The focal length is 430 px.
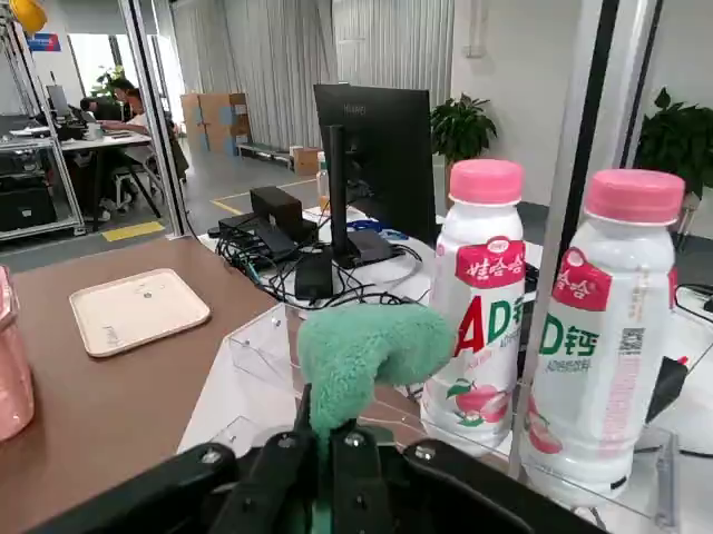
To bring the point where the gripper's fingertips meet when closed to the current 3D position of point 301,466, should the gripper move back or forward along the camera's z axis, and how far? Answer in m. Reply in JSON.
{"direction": "back", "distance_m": 0.052}

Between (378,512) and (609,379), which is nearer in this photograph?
(378,512)

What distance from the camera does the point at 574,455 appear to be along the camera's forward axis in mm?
249

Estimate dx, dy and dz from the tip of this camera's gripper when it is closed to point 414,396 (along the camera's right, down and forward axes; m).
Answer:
(0.093, 0.137, 0.486)

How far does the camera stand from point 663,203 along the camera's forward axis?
195 millimetres

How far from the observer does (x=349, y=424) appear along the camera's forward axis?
0.124 m

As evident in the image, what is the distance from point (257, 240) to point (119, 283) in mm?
334

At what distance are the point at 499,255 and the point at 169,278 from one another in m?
0.927

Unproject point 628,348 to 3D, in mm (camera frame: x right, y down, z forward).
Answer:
(136, 41, 216)

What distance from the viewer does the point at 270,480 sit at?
0.309 feet

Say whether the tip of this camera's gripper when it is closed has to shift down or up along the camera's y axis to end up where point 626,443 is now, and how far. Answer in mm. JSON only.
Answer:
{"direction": "down", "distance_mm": 44}

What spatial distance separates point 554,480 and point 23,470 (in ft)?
2.009

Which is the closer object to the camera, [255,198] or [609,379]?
[609,379]

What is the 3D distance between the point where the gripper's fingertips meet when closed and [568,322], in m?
0.143

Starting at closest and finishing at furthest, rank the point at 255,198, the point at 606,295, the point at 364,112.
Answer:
the point at 606,295, the point at 364,112, the point at 255,198

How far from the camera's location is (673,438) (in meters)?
0.272

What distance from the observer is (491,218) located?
23.8 cm

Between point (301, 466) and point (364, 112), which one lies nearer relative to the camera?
point (301, 466)

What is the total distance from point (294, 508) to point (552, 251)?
0.288m

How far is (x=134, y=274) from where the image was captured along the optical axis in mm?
1058

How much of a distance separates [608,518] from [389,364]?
0.208 m

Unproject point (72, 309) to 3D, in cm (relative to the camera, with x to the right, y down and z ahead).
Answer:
(-59.0, 8.6, 88.5)

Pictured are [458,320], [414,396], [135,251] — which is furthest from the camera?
[135,251]

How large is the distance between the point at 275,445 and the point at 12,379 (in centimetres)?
63.4

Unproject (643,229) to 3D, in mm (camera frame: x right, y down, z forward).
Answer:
(133, -18, 200)

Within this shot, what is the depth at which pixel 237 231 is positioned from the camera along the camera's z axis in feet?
3.907

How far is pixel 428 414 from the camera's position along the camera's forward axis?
0.307 m
